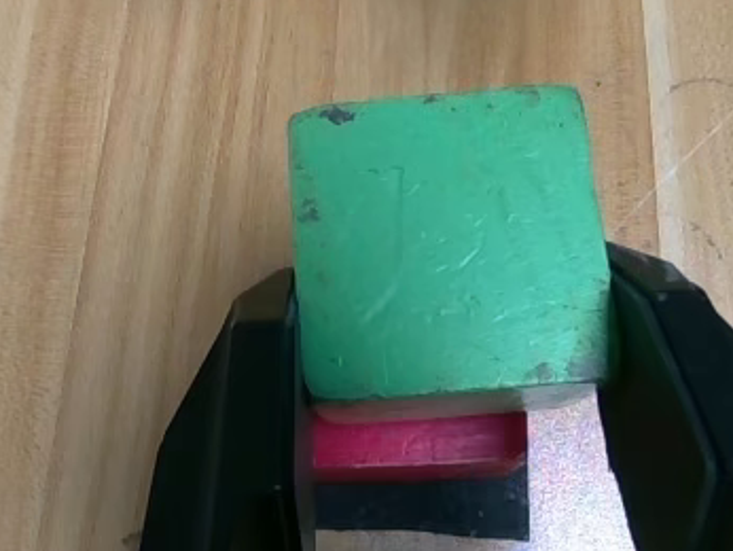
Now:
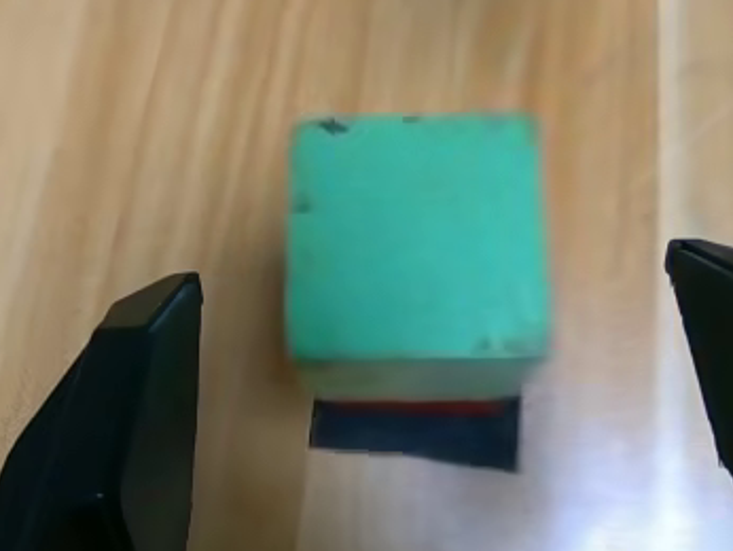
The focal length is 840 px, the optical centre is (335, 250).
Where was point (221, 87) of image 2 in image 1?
[182, 135]
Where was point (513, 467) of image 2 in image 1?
[522, 536]
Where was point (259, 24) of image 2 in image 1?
[218, 62]
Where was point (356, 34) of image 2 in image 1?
[324, 67]
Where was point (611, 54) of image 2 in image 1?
[596, 71]
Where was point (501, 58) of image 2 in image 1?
[480, 83]
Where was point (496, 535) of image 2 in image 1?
out of view
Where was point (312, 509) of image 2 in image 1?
out of view
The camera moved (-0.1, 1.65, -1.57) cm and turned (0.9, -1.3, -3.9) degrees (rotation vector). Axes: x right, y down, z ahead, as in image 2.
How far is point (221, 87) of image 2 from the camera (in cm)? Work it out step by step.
In image 1: (182, 135)
Lens distortion: small
Without the rotation = (182, 135) rotated by (-0.9, 1.3, 3.9) degrees = (210, 139)
Parallax in y = 139 - 87 = 52 px
Pixels from centre = 139 - 250 = -111 px
Depth = (focal length · move down - pixels from centre · move ahead) / parallax = (840 · 1.65 - (-111) · (-1.57)) / 52 = (1386 - 174.27) / 52 = 1211.73 / 52 = 23.3 cm
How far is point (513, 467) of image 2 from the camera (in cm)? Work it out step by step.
In image 1: (522, 536)
Lens distortion: small
Without the rotation = (522, 536) rotated by (-0.9, 1.3, 3.9) degrees = (523, 565)
Parallax in y = 565 - 467 = 98 px
Pixels from centre = 565 - 250 = 315 px
Depth = (focal length · move down - pixels from centre · move ahead) / parallax = (840 · 1.65 - 315 · (-1.57)) / 98 = (1386 - (-494.55)) / 98 = 1880.55 / 98 = 19.2 cm
